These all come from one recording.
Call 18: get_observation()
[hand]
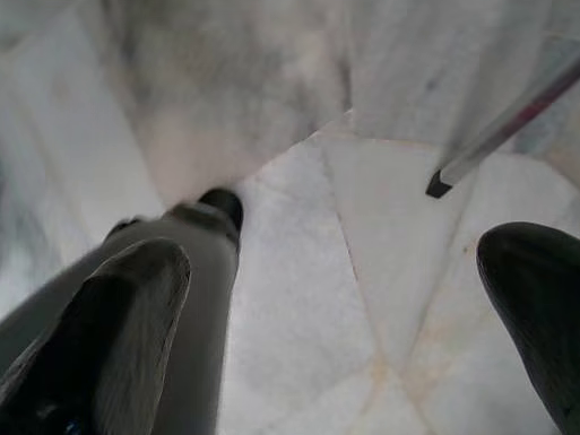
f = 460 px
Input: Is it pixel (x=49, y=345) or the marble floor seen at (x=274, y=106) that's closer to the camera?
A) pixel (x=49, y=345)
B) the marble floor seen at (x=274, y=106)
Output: A
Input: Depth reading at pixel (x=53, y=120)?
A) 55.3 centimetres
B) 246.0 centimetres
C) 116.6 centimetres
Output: A
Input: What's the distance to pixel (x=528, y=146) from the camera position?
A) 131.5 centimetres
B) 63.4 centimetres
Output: B
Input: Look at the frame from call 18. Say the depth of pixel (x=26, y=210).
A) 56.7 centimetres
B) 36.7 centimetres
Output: A
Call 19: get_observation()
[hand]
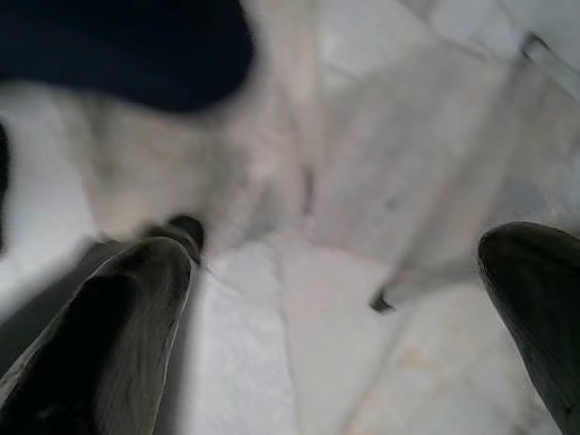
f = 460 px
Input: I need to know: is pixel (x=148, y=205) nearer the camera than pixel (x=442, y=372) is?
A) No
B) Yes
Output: B
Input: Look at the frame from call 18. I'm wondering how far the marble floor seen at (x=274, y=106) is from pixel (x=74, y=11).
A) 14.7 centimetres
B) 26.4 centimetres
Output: B
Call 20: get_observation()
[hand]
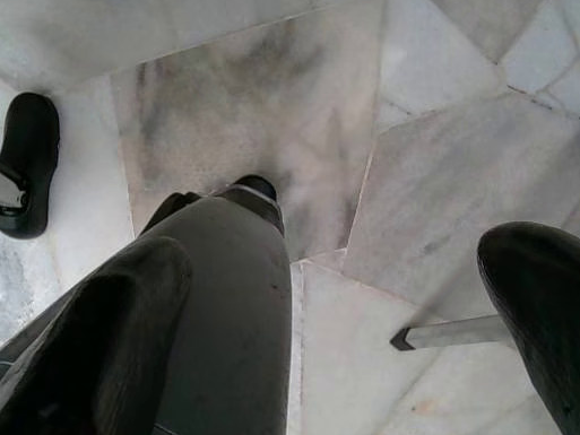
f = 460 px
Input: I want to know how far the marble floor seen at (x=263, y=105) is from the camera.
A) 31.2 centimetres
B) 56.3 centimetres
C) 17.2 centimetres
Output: B
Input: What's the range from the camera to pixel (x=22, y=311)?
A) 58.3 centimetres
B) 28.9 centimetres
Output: A
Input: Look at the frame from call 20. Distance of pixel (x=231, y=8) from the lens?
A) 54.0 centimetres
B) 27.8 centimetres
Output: A
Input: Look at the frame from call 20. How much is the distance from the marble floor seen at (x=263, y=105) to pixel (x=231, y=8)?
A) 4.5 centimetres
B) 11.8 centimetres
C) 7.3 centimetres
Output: B
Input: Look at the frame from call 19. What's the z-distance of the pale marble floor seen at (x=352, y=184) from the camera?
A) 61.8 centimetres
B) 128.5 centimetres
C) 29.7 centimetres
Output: A
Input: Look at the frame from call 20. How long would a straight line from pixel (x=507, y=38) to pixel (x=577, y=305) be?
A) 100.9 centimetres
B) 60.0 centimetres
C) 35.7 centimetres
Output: B
